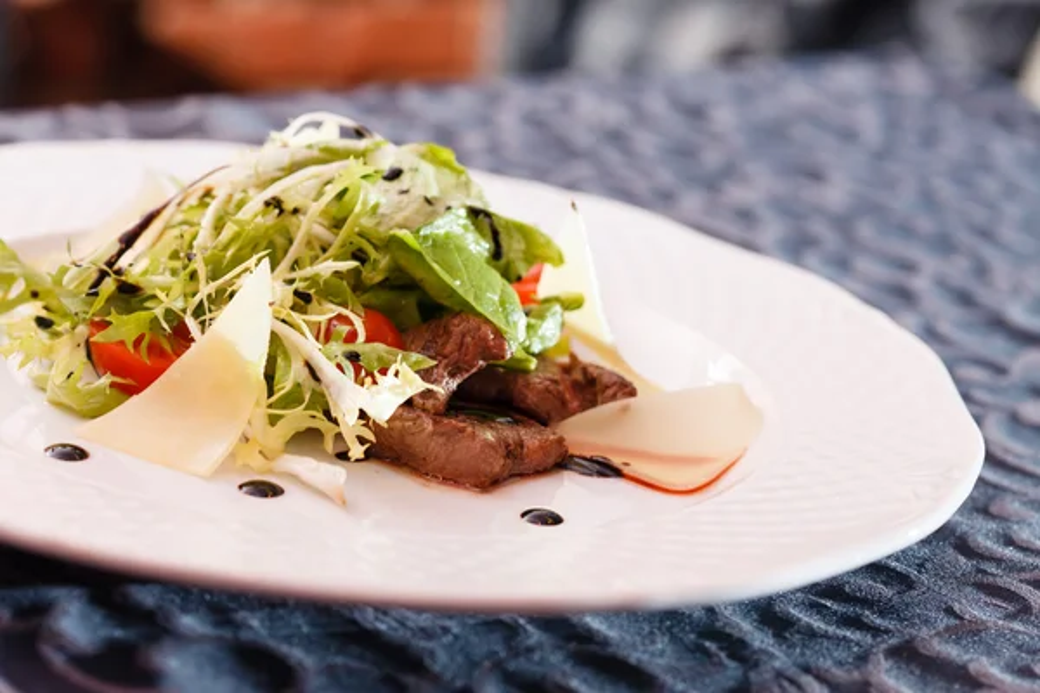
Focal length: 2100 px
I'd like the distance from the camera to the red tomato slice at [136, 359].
0.547 m
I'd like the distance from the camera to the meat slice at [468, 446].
0.536 m
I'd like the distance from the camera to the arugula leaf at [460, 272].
0.565 m
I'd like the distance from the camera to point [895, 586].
0.509 m
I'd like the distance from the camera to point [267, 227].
0.571 m
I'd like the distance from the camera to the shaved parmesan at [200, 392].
0.522 m
